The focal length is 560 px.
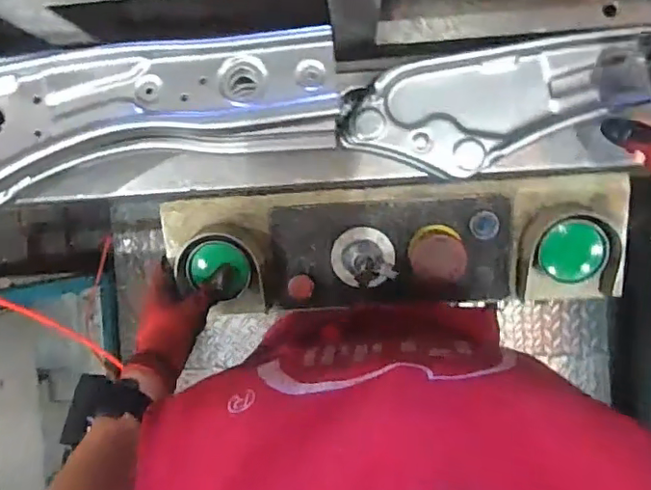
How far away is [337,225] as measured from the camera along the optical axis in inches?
23.80

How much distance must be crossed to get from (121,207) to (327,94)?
3.429ft

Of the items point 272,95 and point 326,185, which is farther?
point 326,185

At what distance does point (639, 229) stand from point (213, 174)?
124.2 cm

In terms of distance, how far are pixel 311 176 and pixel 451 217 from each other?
0.504 ft

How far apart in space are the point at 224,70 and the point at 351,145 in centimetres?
14.8

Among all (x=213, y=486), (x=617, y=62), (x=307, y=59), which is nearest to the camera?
(x=213, y=486)

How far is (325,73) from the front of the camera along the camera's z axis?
0.473 m

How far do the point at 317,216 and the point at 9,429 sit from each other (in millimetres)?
776

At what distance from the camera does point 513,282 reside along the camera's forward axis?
1.979 feet

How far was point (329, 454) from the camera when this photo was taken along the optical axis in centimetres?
24.8

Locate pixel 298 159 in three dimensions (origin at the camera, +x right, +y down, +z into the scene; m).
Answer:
(-0.028, -0.088, 0.578)

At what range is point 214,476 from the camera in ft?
0.820

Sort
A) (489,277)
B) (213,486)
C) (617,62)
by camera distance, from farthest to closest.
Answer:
1. (489,277)
2. (617,62)
3. (213,486)

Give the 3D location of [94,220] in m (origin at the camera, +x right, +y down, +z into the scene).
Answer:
(-0.692, -0.074, 1.678)

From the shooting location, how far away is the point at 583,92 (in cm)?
52.8

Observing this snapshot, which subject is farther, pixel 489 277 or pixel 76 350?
pixel 76 350

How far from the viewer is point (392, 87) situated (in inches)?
20.80

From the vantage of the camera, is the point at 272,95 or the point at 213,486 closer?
the point at 213,486

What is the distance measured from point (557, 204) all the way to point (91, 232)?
57.09 inches

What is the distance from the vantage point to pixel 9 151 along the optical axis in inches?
19.37

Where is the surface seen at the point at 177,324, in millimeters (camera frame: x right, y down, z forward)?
(-144, 77, 546)

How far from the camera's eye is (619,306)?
146.4cm
